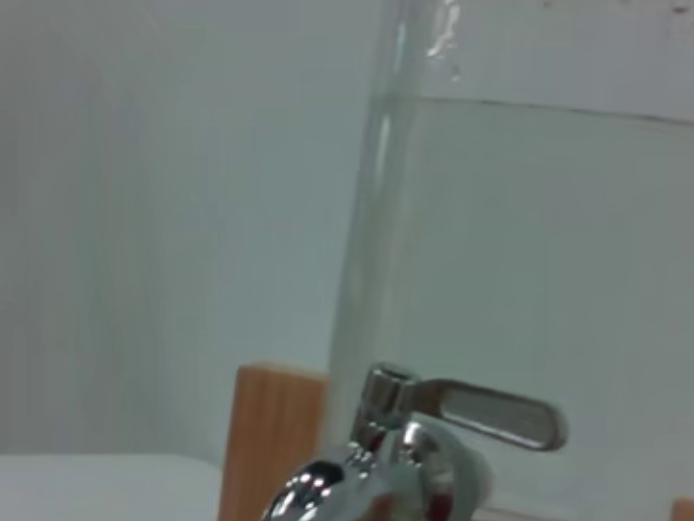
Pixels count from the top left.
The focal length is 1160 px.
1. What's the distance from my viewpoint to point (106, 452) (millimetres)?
Around 936 mm.
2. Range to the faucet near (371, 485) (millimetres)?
About 304 mm from the camera.
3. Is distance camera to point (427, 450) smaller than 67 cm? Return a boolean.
true
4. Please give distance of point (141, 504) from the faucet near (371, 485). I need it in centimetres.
47.4 cm or so.
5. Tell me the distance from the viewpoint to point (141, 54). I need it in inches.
Somewhere near 36.7 in.
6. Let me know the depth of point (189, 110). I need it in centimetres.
Looks like 87.6 cm.
